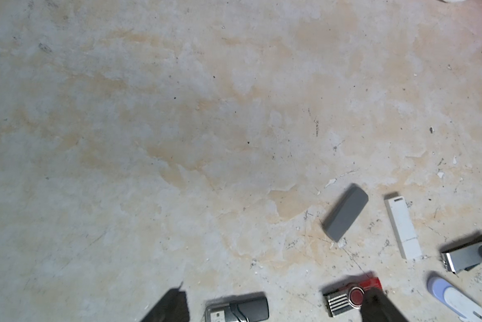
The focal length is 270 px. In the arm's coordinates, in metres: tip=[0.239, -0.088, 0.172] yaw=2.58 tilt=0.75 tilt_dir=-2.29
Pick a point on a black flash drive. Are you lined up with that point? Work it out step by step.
Black flash drive: pixel (233, 315)
Spot straight below the gripper: (256, 254)
Gap right in the picture ≈ -0.018 m
Gap up in the picture ≈ -0.045 m
Picture right, in the arm's axes = (cos(yaw), sin(yaw)) = (cos(2.58), sin(2.58)) = (-0.846, 0.533)
Picture up, in the arm's axes = (-sin(yaw), cos(yaw)) = (-0.533, -0.846)
Move = gap right * picture right + gap up * picture up = -0.018 * (-0.846, 0.533) + (-0.045) * (-0.533, -0.846) = (0.039, 0.028) m
New position = tip + move = (0.239, -0.088) + (0.039, 0.028) = (0.278, -0.060) m
Length of the move = sqrt(0.039^2 + 0.028^2) = 0.048 m
Lined up (within 0.02 m)? 0.048 >= 0.02, so no
